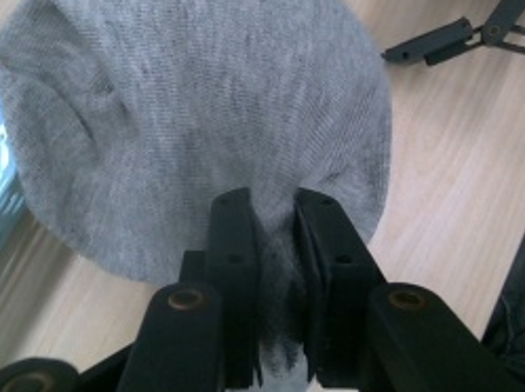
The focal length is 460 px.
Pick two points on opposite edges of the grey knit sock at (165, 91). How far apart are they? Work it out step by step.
True size ≈ 11.7 cm
Edge pixels: (24, 3), (376, 222)
Size in pixels = sqrt((376 - 24)^2 + (222 - 3)^2) = 415 px
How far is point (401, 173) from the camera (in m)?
0.232
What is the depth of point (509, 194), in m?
0.245
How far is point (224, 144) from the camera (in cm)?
12.1
